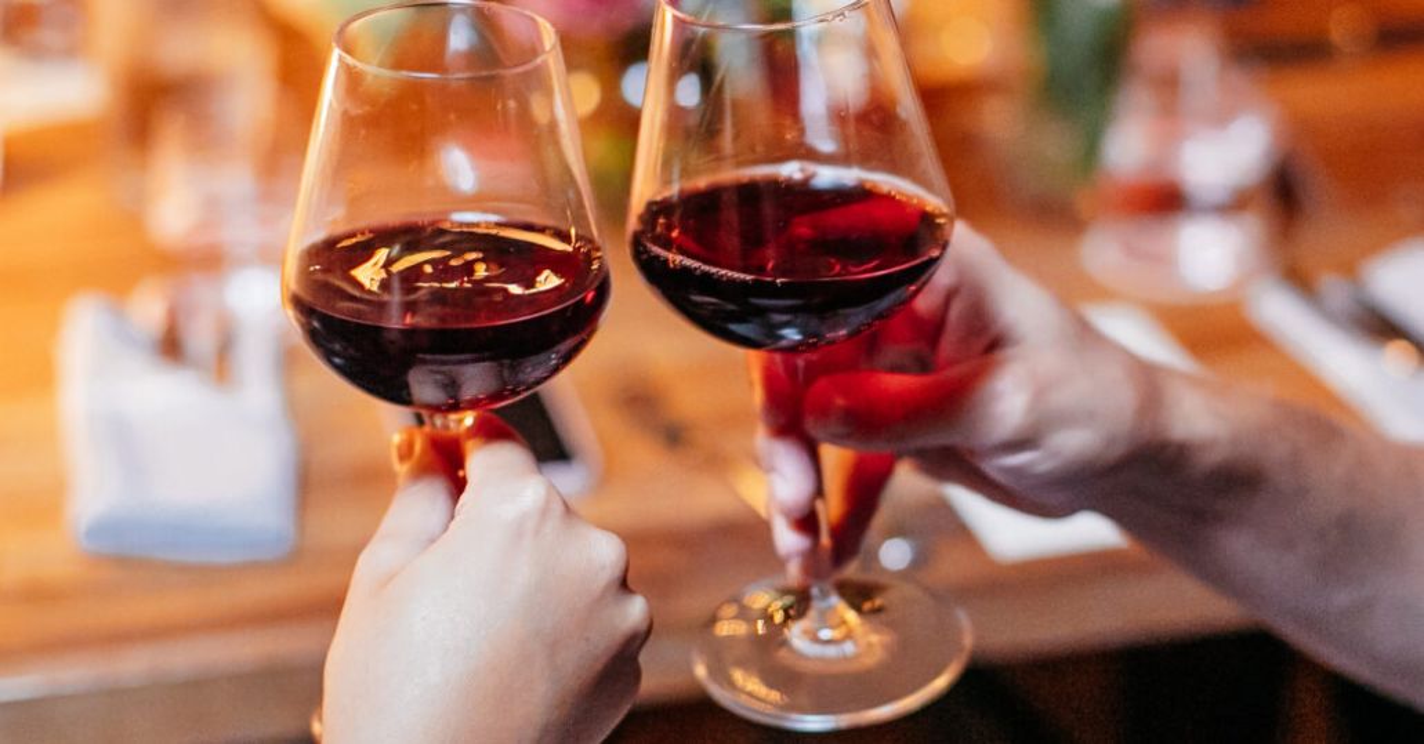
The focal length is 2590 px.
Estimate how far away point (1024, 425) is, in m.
0.690
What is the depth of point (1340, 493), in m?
0.744
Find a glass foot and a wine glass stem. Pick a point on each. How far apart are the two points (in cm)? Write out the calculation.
Glass foot: pixel (832, 668), depth ≈ 71.4 cm
Wine glass stem: pixel (819, 568), depth ≈ 71.5 cm
Gap in the image plane ≈ 2.8 cm
Depth gap = 71.5 - 71.4 = 0.1 cm
Straight-line distance = √(gap in the image plane² + depth gap²) = √(2.8² + 0.1²) = 2.8 cm
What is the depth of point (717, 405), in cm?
90.6
